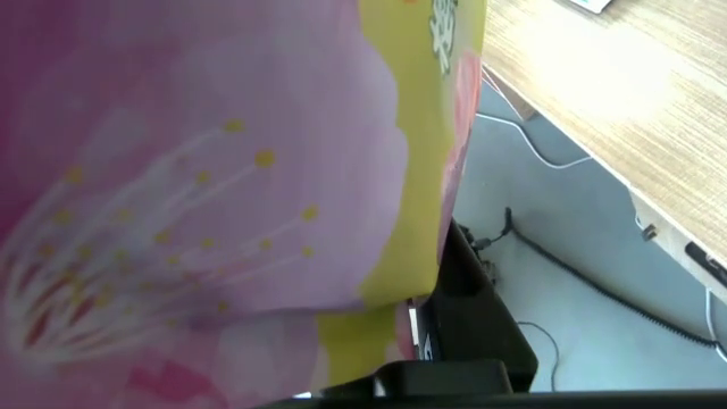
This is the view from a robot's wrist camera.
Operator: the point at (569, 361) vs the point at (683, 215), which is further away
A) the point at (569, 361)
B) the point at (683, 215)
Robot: A
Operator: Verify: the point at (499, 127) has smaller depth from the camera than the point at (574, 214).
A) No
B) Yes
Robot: A
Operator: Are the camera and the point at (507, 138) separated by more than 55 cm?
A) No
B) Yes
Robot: B
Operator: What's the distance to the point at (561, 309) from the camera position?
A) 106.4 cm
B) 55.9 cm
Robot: A
